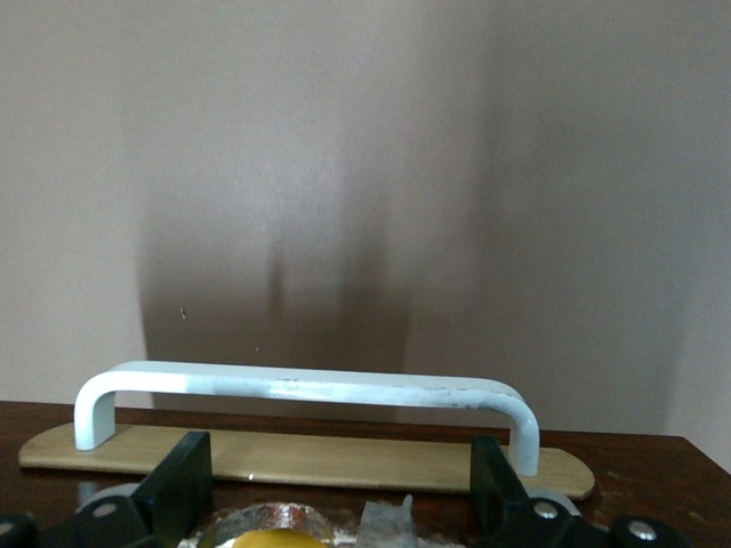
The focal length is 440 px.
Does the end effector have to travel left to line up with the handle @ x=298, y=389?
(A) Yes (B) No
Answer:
A
